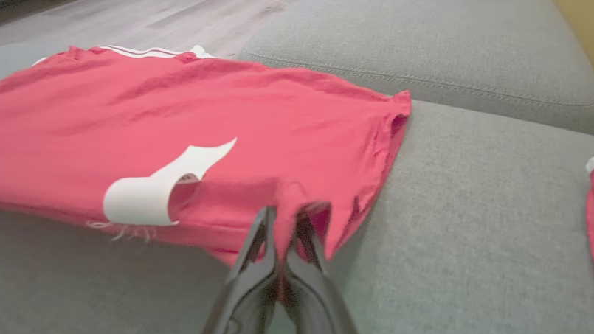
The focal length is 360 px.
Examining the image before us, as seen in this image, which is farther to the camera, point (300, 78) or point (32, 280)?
point (300, 78)

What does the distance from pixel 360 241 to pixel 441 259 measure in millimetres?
44

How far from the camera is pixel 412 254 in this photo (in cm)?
20.1

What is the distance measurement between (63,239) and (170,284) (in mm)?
79

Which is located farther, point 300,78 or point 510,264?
point 300,78

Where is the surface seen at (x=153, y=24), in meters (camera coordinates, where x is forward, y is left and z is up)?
(1.812, 0.717, 0.709)

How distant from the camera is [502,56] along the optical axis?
0.521 meters

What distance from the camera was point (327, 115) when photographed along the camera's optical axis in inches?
11.45

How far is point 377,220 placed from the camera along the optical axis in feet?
0.720

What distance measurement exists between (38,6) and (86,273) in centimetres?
260.5

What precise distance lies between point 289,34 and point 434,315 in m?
0.524

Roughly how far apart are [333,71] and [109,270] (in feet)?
1.419

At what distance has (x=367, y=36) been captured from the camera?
574mm

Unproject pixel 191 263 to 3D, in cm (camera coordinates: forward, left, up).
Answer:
(19.4, 5.8, -5.3)

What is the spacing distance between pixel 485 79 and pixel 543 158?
23.9 cm

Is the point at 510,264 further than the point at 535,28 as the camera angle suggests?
No

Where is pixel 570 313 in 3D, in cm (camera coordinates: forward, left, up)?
(17.7, -13.3, -7.2)

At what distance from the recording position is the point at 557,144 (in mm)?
314

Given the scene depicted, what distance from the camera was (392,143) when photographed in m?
0.280

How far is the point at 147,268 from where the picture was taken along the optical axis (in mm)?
192

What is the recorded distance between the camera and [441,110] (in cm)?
35.4

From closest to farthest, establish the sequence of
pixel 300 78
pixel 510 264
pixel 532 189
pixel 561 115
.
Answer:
pixel 510 264 → pixel 532 189 → pixel 300 78 → pixel 561 115

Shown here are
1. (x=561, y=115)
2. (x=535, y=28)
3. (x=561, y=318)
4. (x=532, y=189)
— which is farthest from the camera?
(x=535, y=28)
